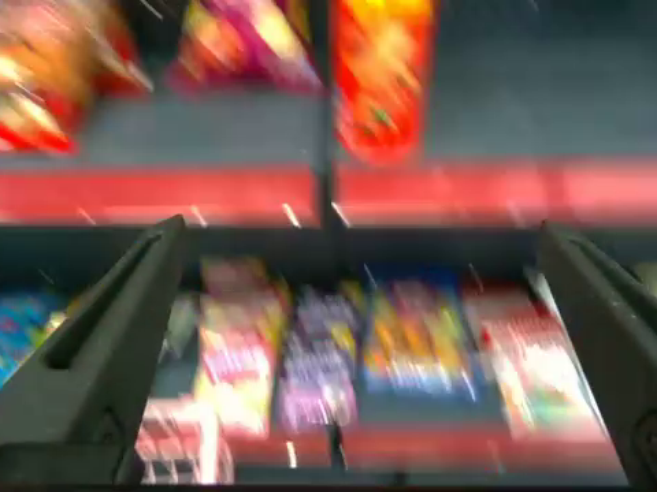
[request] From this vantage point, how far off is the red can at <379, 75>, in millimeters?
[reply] 308 mm.
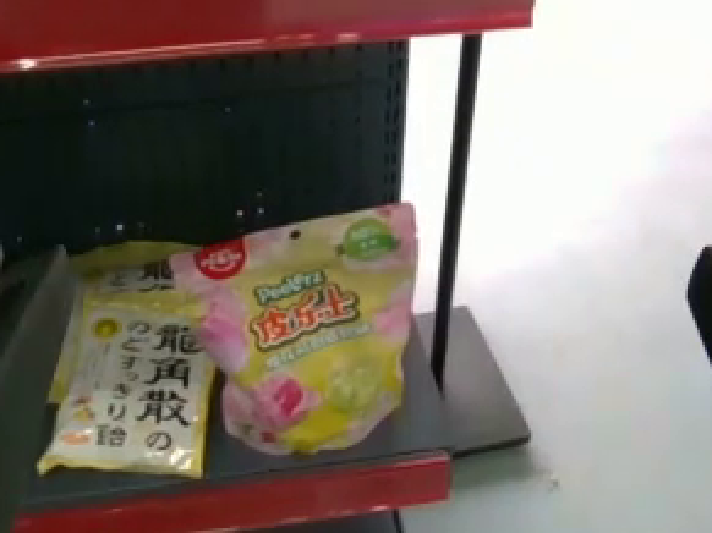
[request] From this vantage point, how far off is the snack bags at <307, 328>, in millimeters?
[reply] 591 mm.
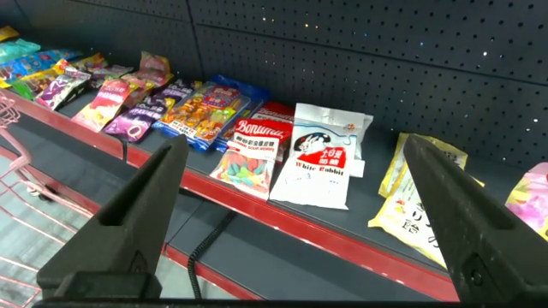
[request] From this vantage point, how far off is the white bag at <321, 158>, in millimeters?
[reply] 535 mm.
